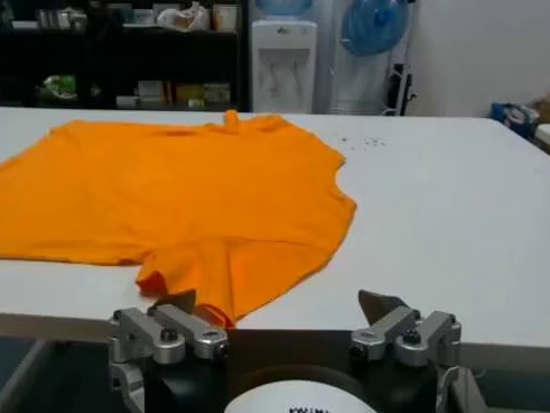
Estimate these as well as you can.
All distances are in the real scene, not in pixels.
The segment joining pixel x=168, y=104 and pixel x=300, y=94 has a length of 0.75 meters.
Seen from the camera, pixel x=324, y=39 lies at a depth of 1.97 meters.
From the camera's viewpoint, the closer of pixel x=234, y=276 and pixel x=300, y=94 is pixel x=234, y=276.
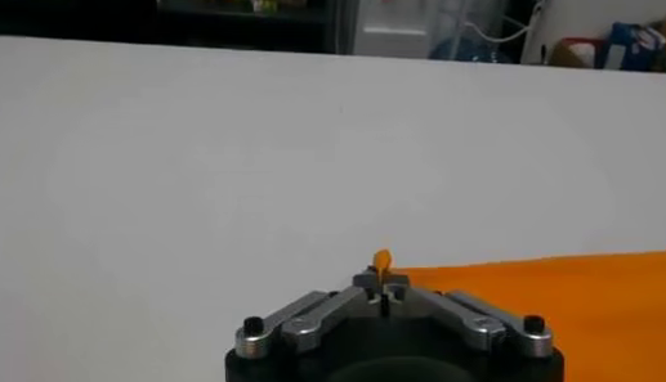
The segment joining pixel x=226, y=286 and pixel x=169, y=135 has a length of 0.15 meters.
Seen from the camera, pixel x=251, y=98 lies at a depth of 0.37 meters.
From the camera's viewpoint, the closer of pixel x=169, y=135 and pixel x=226, y=286 is pixel x=226, y=286.
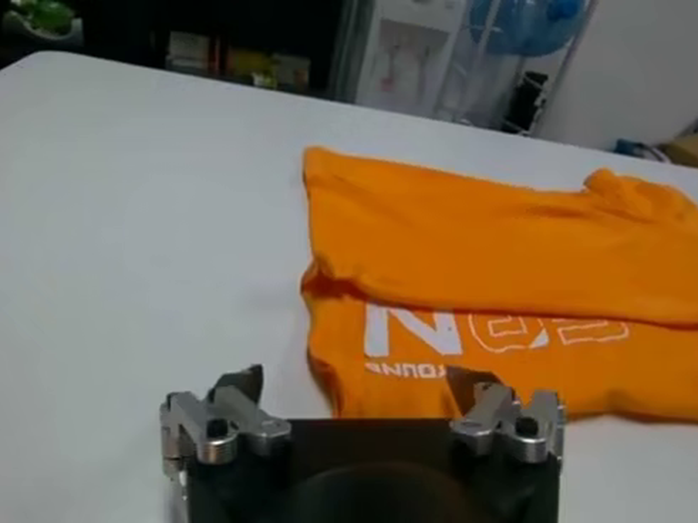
The segment joining pixel x=438, y=47 and pixel x=34, y=41 has a length of 1.31 meters.
Seen from the camera, pixel x=46, y=461 lies at a depth of 0.17 meters.
From the camera's viewpoint, the closer of pixel x=651, y=196 and pixel x=316, y=230 is pixel x=316, y=230.
